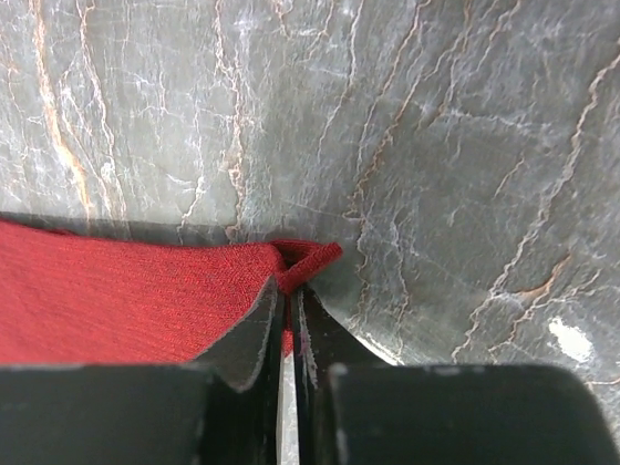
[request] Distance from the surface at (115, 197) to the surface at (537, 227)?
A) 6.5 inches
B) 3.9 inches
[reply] A
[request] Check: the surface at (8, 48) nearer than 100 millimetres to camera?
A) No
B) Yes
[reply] A
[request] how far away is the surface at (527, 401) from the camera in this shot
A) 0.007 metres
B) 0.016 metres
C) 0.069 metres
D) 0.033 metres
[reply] D
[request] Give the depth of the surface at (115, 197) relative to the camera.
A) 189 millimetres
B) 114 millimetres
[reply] A
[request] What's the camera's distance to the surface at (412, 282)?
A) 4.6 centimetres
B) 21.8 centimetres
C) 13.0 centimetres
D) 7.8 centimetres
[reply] C
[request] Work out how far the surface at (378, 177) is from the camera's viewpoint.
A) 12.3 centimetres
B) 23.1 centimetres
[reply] A
